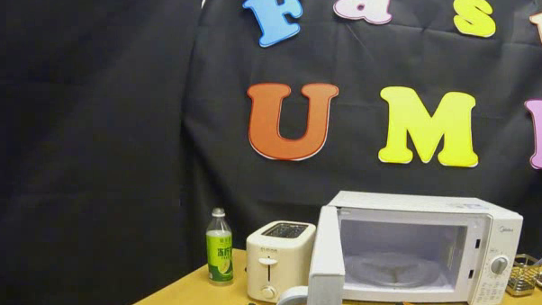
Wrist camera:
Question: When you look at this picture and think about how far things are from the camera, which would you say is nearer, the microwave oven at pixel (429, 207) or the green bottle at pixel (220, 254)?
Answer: The nearer one is the microwave oven.

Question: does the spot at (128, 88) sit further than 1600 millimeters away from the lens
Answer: no

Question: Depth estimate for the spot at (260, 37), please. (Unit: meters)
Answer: 1.048 meters or so.

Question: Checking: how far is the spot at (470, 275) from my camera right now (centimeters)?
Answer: 43.4 centimeters from the camera.

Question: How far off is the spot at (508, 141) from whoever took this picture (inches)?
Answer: Around 29.0 inches.

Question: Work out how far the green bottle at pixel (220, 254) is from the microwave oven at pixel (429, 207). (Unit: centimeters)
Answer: Looks like 47.6 centimeters.

